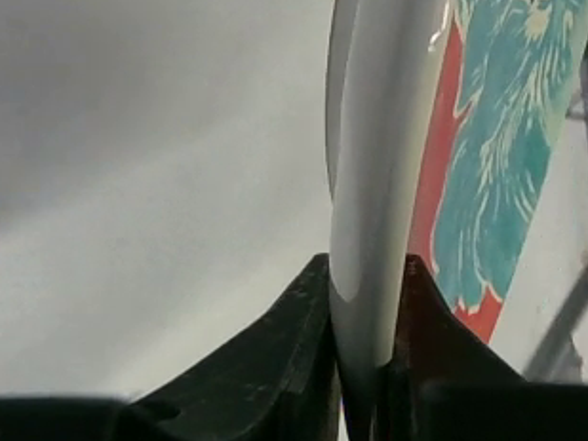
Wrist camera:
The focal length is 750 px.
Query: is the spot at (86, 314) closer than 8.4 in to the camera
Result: no
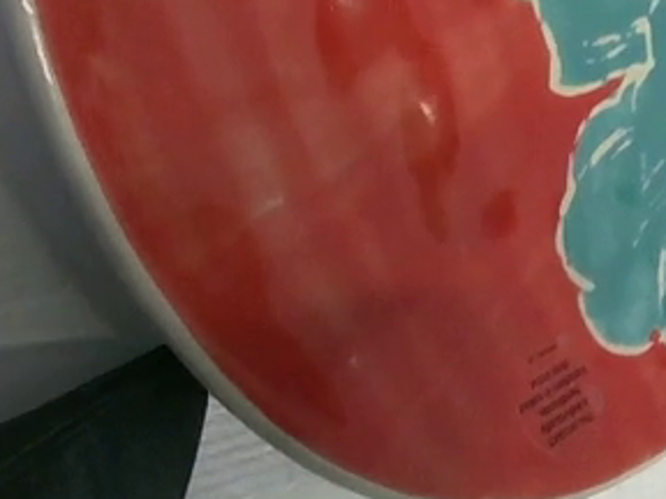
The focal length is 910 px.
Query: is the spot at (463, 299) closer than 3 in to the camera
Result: no
